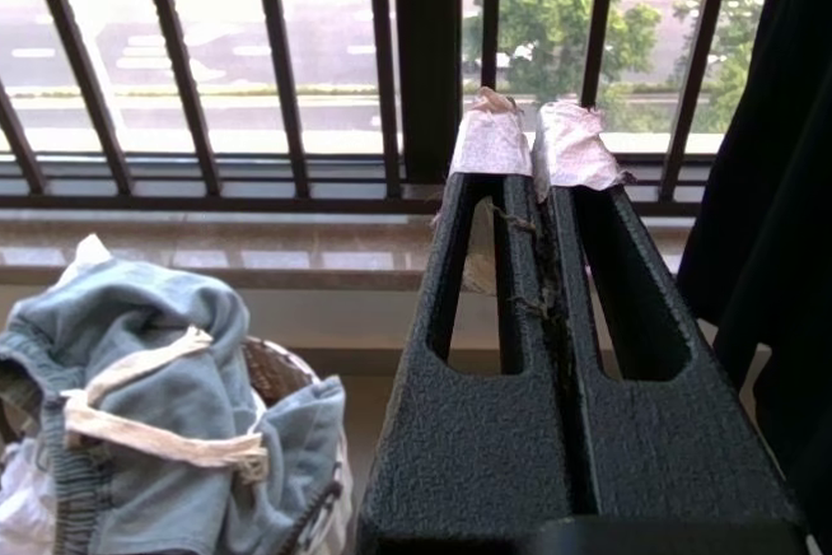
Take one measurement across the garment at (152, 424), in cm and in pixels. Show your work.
True span: about 29.4 cm
Edge pixels: (39, 423), (342, 427)
Span in pixels = sqrt((342 - 39)^2 + (427 - 423)^2) = 303 px
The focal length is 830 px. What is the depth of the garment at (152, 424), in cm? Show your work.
Depth = focal length * true span / span in pixels = 830 * 29.4 / 303 = 80.5 cm
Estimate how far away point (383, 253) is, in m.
1.18
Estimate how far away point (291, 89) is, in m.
1.05
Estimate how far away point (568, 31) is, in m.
1.02
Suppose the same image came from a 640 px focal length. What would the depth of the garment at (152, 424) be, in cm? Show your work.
Depth = focal length * true span / span in pixels = 640 * 29.4 / 303 = 62.1 cm
